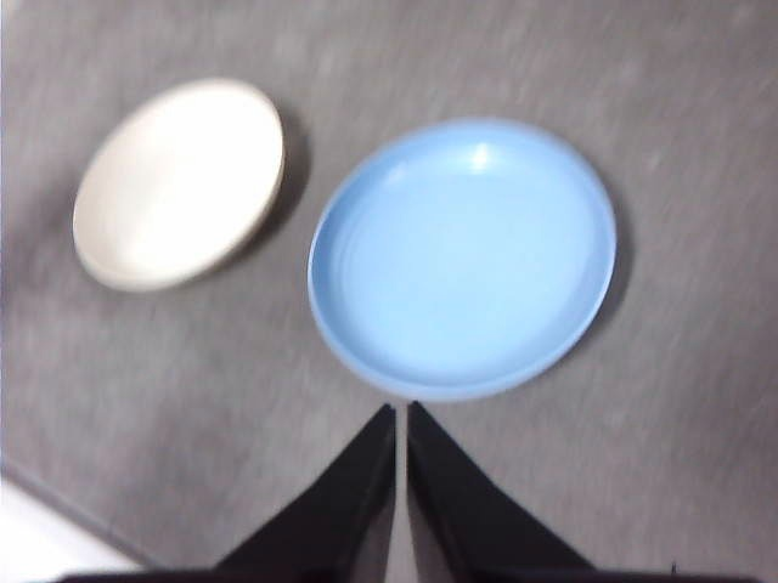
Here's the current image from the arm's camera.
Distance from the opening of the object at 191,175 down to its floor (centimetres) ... 2 cm
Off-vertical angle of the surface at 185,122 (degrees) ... 65°
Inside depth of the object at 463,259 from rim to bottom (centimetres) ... 2 cm
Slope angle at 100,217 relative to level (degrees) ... 31°
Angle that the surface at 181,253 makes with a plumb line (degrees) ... 85°
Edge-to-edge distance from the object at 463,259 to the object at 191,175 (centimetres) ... 5 cm
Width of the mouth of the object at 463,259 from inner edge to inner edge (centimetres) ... 19 cm
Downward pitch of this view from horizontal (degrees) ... 60°
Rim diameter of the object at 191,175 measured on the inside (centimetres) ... 18 cm
